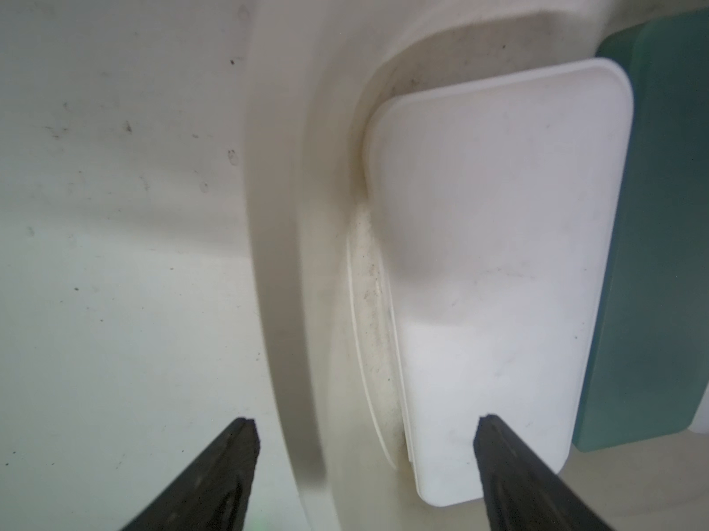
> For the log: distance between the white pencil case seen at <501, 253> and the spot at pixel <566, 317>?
About 4.5 cm
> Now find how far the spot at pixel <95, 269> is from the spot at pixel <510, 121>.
About 17.5 cm
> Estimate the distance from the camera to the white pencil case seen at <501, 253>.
About 11.1 cm
